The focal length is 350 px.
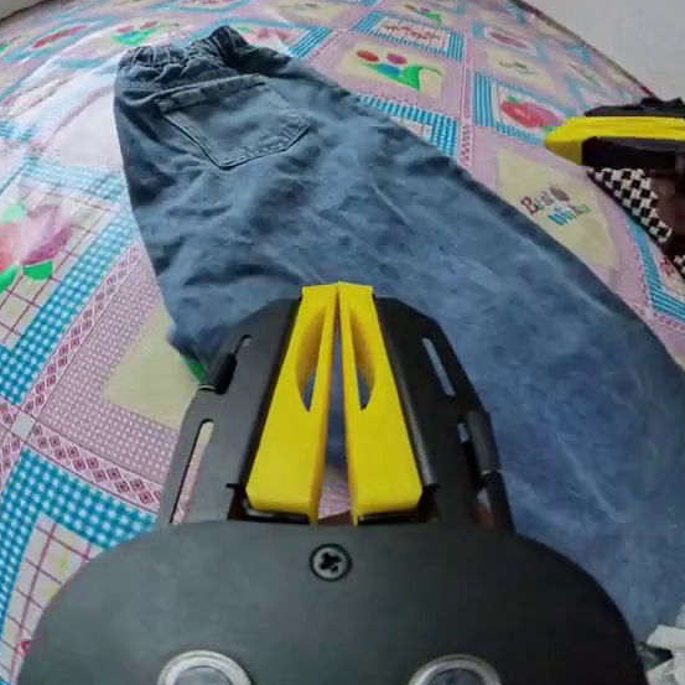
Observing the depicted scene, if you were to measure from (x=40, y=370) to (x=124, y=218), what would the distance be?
162 mm

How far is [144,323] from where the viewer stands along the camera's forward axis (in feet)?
0.811

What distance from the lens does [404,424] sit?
0.080m

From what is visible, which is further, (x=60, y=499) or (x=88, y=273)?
(x=88, y=273)

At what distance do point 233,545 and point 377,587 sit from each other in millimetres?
24

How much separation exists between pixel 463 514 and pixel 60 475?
267mm

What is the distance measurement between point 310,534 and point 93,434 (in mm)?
234

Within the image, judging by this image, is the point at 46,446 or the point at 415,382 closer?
the point at 415,382

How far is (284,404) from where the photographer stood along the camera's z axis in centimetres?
8.3

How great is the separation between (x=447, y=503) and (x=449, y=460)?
10mm

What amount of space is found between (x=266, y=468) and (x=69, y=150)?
47.5cm

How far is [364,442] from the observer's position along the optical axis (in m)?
0.076

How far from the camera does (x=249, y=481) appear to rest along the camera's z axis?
6.9 cm

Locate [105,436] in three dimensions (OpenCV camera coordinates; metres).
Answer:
(-0.166, 0.071, 0.211)

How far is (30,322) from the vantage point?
0.230 m

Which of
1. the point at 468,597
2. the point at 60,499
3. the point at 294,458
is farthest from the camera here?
the point at 60,499

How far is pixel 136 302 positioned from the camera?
0.253 meters

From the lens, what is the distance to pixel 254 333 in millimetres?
100

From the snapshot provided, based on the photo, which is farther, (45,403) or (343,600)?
(45,403)

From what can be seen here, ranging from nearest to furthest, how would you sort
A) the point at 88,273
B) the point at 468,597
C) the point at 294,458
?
the point at 468,597 < the point at 294,458 < the point at 88,273

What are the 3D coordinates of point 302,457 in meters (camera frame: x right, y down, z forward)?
(-0.008, 0.025, 0.073)

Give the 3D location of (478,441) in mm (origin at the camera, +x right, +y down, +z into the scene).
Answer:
(31, 24, 76)

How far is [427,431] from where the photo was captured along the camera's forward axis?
3.06 inches
